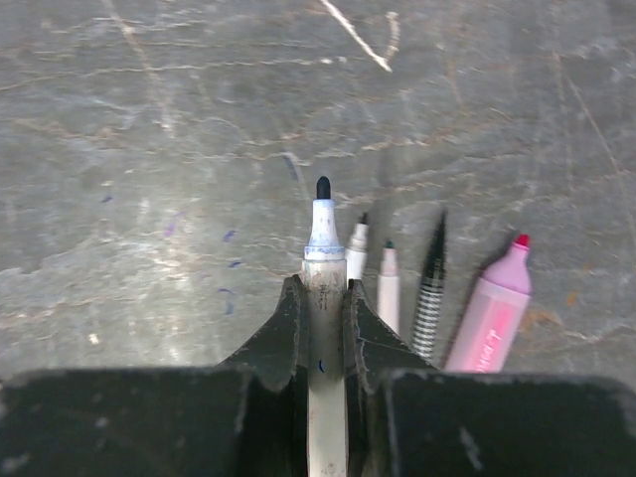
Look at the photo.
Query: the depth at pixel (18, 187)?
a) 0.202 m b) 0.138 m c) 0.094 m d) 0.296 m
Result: a) 0.202 m
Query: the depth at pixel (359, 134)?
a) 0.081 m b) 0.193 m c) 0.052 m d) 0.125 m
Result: b) 0.193 m
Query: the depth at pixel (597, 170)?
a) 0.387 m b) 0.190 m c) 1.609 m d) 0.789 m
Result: b) 0.190 m
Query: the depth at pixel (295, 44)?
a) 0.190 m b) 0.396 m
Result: a) 0.190 m
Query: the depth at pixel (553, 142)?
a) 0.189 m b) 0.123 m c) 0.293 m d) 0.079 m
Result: a) 0.189 m
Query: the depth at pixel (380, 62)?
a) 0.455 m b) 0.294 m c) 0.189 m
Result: c) 0.189 m
